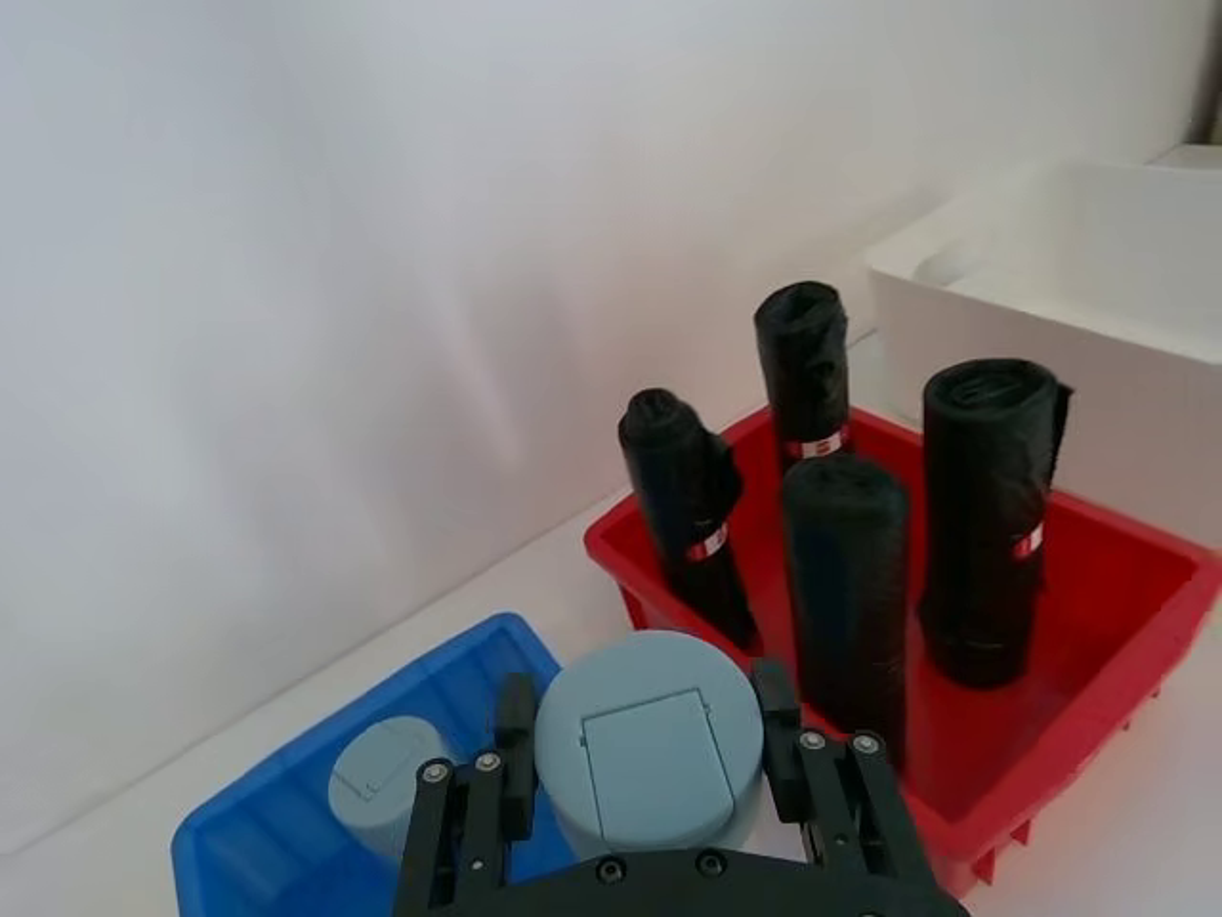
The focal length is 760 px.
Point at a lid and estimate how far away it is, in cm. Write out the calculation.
Location: (650, 742)
Endpoints: (535, 740), (762, 740)
Size in pixels = 762 − 535 = 227 px
True size ≈ 4.9 cm
Distance = focal length × true size / size in pixels = 760 × 4.9 / 227 = 16.4 cm
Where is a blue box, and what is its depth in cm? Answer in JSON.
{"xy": [239, 851], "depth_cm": 33.6}
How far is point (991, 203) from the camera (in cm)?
54.8
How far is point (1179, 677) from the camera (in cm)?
34.1
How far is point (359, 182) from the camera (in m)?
0.38
